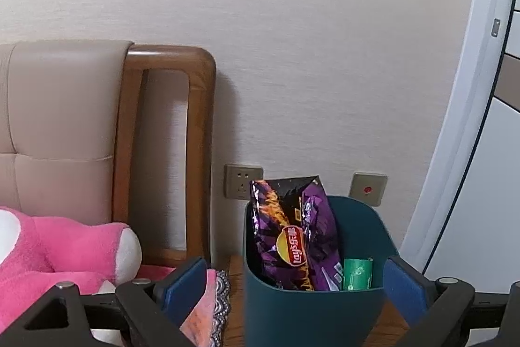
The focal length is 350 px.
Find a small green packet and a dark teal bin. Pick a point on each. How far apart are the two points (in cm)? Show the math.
Small green packet: pixel (358, 274), depth ≈ 51.3 cm
Dark teal bin: pixel (313, 316), depth ≈ 44.7 cm
Offset in the image plane ≈ 8.1 cm
Depth offset = 51.3 - 44.7 = 6.6 cm
Total distance = √(offset in the image plane² + depth offset²) = √(8.1² + 6.6²) = 10.4 cm
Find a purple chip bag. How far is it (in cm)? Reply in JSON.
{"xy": [297, 236], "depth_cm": 51.7}
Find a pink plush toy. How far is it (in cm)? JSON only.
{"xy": [9, 250], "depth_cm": 46.5}
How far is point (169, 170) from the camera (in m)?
0.715
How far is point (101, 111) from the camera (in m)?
0.591
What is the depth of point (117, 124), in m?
0.619
